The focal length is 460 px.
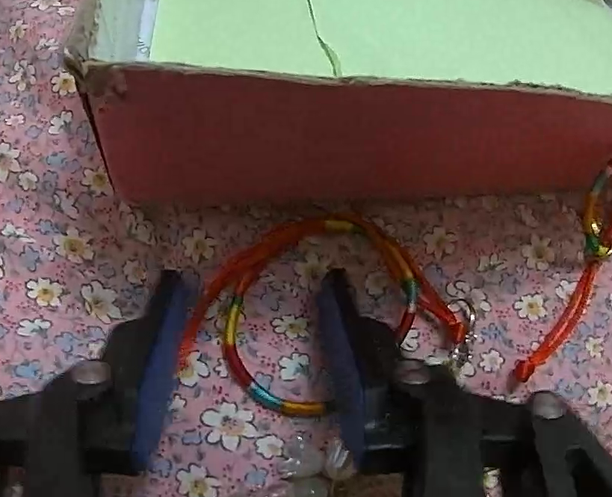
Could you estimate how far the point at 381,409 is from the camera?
0.076 meters

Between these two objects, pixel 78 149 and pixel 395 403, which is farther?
pixel 78 149

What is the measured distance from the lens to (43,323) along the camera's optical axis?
84 millimetres

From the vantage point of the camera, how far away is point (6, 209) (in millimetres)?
90

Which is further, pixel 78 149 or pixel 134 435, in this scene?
pixel 78 149

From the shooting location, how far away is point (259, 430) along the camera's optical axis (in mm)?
87

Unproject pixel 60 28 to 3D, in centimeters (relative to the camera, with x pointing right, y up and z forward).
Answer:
(-7.4, 6.5, 11.3)

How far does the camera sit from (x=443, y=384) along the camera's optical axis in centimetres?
7.9

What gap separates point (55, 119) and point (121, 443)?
82 mm

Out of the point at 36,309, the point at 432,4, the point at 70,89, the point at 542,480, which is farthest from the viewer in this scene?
the point at 432,4

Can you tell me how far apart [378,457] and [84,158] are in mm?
91

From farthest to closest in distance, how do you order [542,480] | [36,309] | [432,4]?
[432,4]
[36,309]
[542,480]

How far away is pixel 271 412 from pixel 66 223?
0.061 meters

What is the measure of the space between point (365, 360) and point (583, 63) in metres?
0.156

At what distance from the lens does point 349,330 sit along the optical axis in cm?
9.3

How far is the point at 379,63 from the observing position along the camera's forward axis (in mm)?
127

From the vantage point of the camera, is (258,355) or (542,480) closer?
(542,480)

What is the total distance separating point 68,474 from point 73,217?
6.0 cm

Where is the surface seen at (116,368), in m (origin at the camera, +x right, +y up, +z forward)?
(-0.033, -0.023, 0.077)

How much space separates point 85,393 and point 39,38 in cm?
10.4

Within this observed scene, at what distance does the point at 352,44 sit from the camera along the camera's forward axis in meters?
0.131

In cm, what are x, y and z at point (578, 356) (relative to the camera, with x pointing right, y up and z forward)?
(7.1, -3.1, 10.3)

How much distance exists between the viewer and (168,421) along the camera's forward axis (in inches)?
3.29
